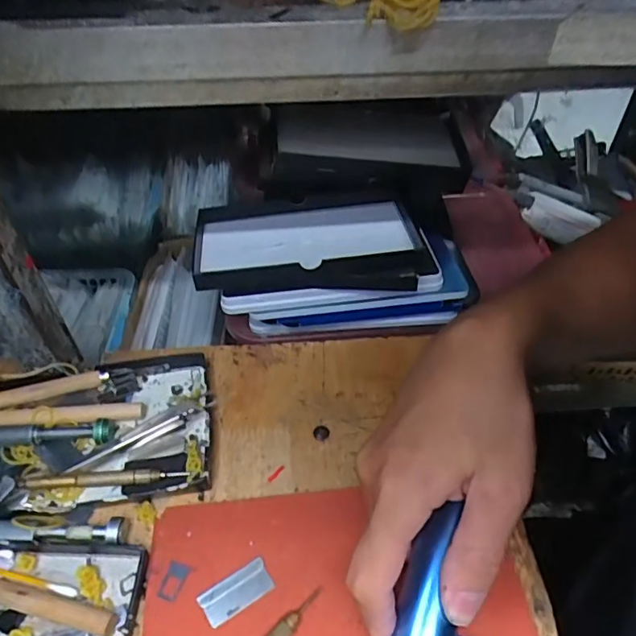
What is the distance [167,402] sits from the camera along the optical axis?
1.226 ft

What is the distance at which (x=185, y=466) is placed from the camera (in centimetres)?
33.7

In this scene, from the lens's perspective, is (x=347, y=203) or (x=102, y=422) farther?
(x=347, y=203)

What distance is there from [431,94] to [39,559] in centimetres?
33.4

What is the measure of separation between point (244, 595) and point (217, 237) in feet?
0.889

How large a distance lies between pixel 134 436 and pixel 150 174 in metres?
0.490

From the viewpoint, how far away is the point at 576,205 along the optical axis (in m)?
0.598

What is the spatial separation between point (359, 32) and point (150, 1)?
0.369ft

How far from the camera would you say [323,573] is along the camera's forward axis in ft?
0.962

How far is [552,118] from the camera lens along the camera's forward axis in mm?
516

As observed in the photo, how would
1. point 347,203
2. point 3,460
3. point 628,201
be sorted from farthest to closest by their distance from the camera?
1. point 628,201
2. point 347,203
3. point 3,460

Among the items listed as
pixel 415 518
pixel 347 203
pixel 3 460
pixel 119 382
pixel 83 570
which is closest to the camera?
pixel 415 518

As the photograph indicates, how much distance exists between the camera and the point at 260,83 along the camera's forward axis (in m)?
0.266

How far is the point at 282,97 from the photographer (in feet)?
0.889

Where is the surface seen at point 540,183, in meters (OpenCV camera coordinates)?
(0.246, -0.149, 0.584)

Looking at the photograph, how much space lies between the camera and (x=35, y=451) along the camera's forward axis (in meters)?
0.342

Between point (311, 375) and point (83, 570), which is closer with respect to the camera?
point (83, 570)

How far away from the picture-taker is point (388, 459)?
24.6 centimetres

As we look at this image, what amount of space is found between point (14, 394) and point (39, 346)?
3.9cm

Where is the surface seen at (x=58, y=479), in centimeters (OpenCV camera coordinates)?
(-15.5, 9.7, 31.6)

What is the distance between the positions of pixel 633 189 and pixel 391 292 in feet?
1.659

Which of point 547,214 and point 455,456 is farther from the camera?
point 547,214

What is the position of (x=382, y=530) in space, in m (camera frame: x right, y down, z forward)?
(0.029, 0.095, 0.235)
